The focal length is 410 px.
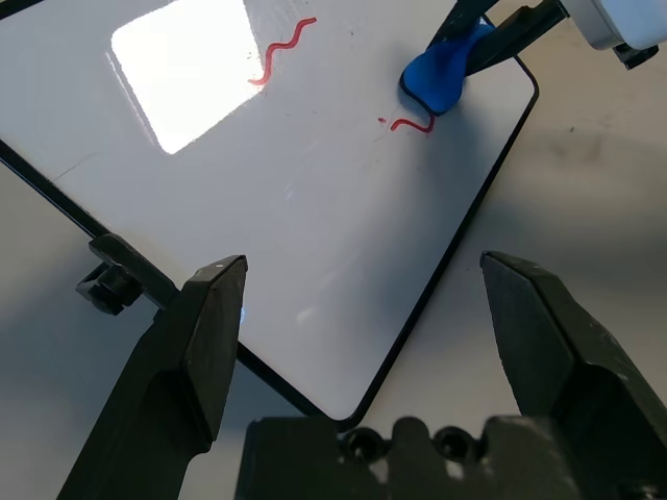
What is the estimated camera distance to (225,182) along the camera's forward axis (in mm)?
89

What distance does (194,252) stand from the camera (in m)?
0.082

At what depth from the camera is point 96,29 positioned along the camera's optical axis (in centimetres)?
7.8

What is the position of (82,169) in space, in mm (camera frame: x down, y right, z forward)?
(-15, -45, 73)

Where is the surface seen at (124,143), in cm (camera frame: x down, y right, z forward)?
(-2.1, -4.0, 7.8)

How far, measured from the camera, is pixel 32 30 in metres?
0.072

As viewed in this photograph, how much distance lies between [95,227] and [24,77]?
2.8 cm

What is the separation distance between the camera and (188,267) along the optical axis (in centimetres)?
8.0

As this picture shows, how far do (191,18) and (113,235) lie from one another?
52 mm

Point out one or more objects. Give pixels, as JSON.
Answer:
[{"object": "small black knob", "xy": [109, 278]}]

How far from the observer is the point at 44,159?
0.069 meters

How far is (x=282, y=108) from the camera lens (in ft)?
0.328

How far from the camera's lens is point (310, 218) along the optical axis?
100 millimetres

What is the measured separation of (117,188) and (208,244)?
20mm
